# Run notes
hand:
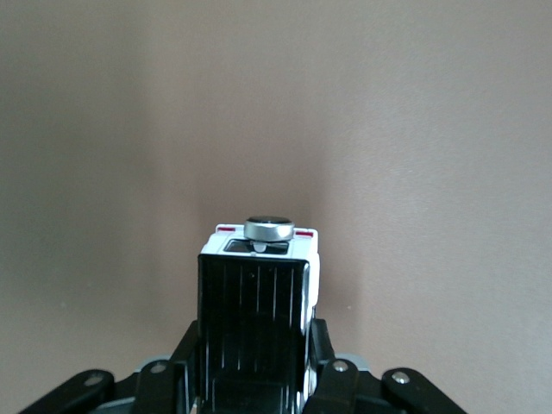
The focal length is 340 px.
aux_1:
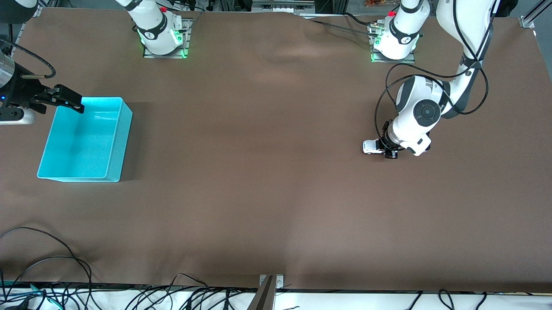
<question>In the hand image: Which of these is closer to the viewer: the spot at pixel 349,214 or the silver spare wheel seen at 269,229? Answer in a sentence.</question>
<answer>Between the spot at pixel 349,214 and the silver spare wheel seen at 269,229, the one more in the foreground is the silver spare wheel seen at 269,229.</answer>
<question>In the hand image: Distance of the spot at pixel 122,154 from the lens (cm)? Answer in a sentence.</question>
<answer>The z-distance from the camera to the spot at pixel 122,154 is 19.6 centimeters.</answer>
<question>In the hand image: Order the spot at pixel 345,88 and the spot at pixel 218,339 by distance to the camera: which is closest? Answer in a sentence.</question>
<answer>Depth-wise, of the spot at pixel 345,88 and the spot at pixel 218,339, the nearer is the spot at pixel 218,339.</answer>
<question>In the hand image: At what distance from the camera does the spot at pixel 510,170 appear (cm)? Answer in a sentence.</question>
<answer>The spot at pixel 510,170 lies at roughly 17.3 centimeters from the camera.</answer>
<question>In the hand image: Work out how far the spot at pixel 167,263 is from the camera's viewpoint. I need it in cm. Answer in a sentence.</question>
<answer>In camera coordinates, the spot at pixel 167,263 has a depth of 19.8 centimeters.</answer>
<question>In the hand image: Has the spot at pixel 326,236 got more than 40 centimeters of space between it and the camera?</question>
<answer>nope</answer>
